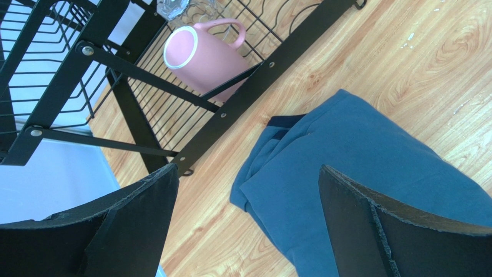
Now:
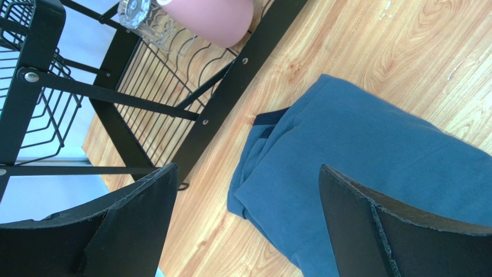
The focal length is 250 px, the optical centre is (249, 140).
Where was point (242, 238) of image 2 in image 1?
[239, 229]
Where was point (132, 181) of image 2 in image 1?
[135, 160]
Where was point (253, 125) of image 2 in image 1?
[267, 125]
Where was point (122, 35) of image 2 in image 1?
[149, 17]
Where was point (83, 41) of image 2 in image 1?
hidden
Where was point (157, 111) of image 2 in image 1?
[182, 98]
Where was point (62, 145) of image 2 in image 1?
[92, 116]
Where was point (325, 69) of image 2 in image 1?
[343, 84]
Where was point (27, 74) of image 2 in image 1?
[84, 48]
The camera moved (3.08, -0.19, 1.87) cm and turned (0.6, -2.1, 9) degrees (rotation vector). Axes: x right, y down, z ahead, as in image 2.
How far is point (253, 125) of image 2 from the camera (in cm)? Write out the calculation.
Same point in image 1: (267, 125)
Lens distortion: small
With the camera's turn undone = (267, 125) rotated by (-0.6, 2.1, -9) degrees = (274, 124)
Shift in x = 274 − 253 = 21 px
Pixels from centre = 274 − 249 = 25 px
Depth = (focal length × move right − pixels from centre × move ahead) / shift = (250 × 3.08 − 25 × 1.87) / 21 = (770 − 46.75) / 21 = 723.25 / 21 = 34.4 cm
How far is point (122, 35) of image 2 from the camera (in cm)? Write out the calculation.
Same point in image 1: (149, 17)
Lens distortion: small
With the camera's turn undone = (149, 17) rotated by (-0.6, 2.1, -9) degrees = (143, 38)
Shift in x = 143 − 122 = 21 px
Pixels from centre = 143 − 249 = -106 px
Depth = (focal length × move right − pixels from centre × move ahead) / shift = (250 × 3.08 − (-106) × 1.87) / 21 = (770 − (-198.22)) / 21 = 968.22 / 21 = 46.1 cm
